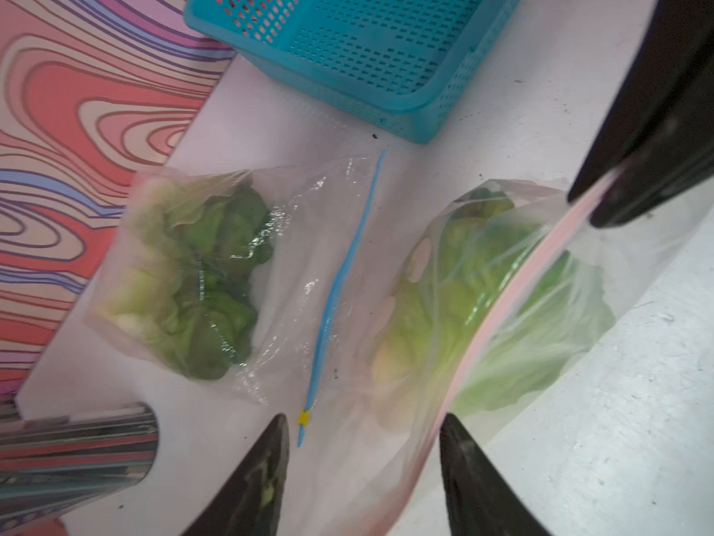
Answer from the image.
Work out how much the end effector should move sideways and vertically to point at the teal basket at (388,58). Measure in centimetres.
Answer:
3.3 cm to the right, 13.1 cm up
Ignoring left-right and up-down, how far ahead of the fingers along the gripper's pointing direction is the teal basket at (388,58), in centimetres?
Answer:
around 36.5 cm
